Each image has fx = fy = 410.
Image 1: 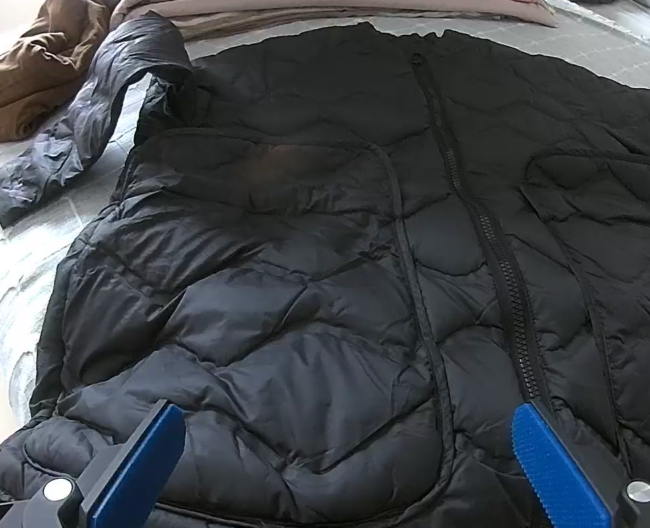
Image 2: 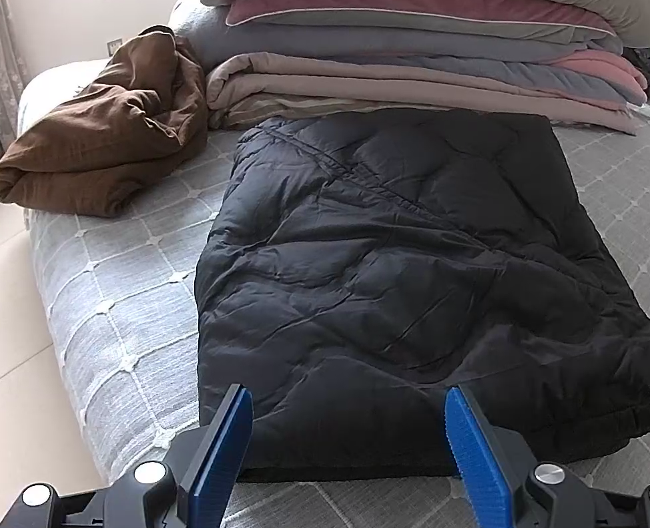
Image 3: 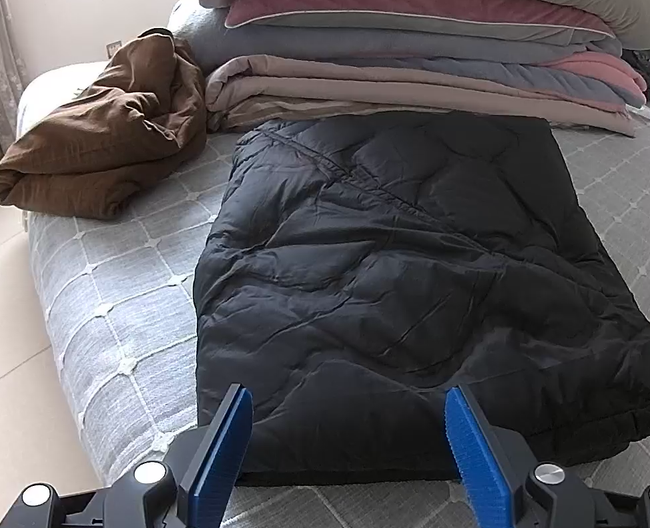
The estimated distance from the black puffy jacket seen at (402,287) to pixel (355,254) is 37 millimeters.
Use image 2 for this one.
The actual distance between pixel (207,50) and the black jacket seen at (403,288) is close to 548 millimeters.
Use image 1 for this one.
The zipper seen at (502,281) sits 223 millimeters from the camera.
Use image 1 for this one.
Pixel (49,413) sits 187 millimeters from the camera.
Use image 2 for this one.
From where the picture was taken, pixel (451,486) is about 224 millimeters away.
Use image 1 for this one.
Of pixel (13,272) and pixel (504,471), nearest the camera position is pixel (504,471).
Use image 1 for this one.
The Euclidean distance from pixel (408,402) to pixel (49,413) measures 198 millimeters.
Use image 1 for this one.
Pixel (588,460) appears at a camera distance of 74 millimeters.
